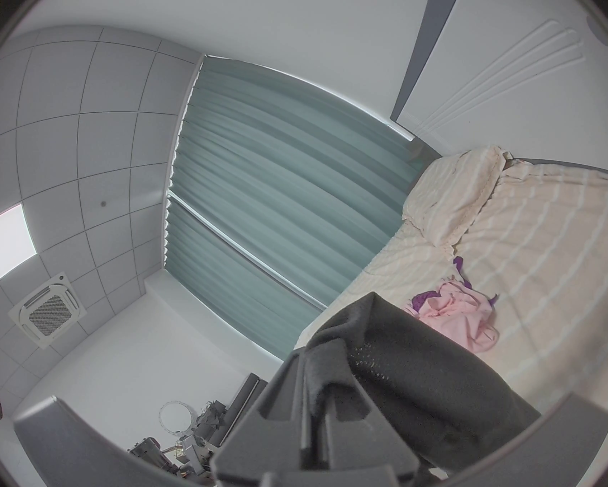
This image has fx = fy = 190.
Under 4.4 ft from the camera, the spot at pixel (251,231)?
no
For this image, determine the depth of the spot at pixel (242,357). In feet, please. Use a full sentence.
From the lens, the spot at pixel (242,357) is about 8.2 ft away.
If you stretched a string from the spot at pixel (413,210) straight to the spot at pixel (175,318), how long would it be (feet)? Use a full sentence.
The distance from the spot at pixel (413,210) to the spot at pixel (175,318) is 11.7 ft.
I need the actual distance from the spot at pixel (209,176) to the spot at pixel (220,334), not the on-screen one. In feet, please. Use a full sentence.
Taking depth into account, the spot at pixel (209,176) and the spot at pixel (220,334) are 7.7 ft apart.
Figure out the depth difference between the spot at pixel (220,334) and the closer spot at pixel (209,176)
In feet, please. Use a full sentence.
Depth-wise, the spot at pixel (220,334) exceeds the spot at pixel (209,176) by 2.4 ft.
